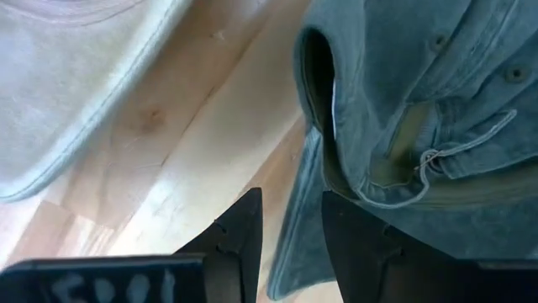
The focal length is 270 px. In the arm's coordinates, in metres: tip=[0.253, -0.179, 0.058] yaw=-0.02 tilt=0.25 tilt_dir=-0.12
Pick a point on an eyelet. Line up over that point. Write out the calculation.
Eyelet: at (516, 74)
Spot straight below the gripper: (296, 201)
Gap right in the picture ≈ 0.122 m
Gap up in the picture ≈ 0.044 m
Picture right, in the arm's axes = (cos(yaw), sin(yaw)) = (cos(-0.02), sin(-0.02)) = (1.000, -0.020)
Picture up, in the arm's axes = (-sin(yaw), cos(yaw)) = (0.020, 1.000)
Move = gap right × picture right + gap up × picture up = 0.122 × (1.000, -0.020) + 0.044 × (0.020, 1.000) = (0.123, 0.042) m
Target = tip + move = (0.253, -0.179) + (0.123, 0.042) = (0.376, -0.137) m
Distance to move = √(0.123² + 0.042²) = 0.130 m
Already lined up (within 0.02 m)? 0.130 ≥ 0.02, so no
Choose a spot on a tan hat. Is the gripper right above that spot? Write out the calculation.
Tan hat: at (51, 92)
Spot straight below the gripper: (296, 201)
Gap right in the picture ≈ -0.084 m
Gap up in the picture ≈ 0.044 m
Picture right, in the arm's axes = (cos(yaw), sin(yaw)) = (cos(-0.02), sin(-0.02)) = (1.000, -0.020)
Picture up, in the arm's axes = (-sin(yaw), cos(yaw)) = (0.020, 1.000)
Move = gap right × picture right + gap up × picture up = -0.084 × (1.000, -0.020) + 0.044 × (0.020, 1.000) = (-0.083, 0.046) m
Target = tip + move = (0.253, -0.179) + (-0.083, 0.046) = (0.170, -0.133) m
Distance to move = √((-0.083)² + 0.046²) = 0.095 m
Lined up (within 0.02 m)? 0.095 ≥ 0.02, so no
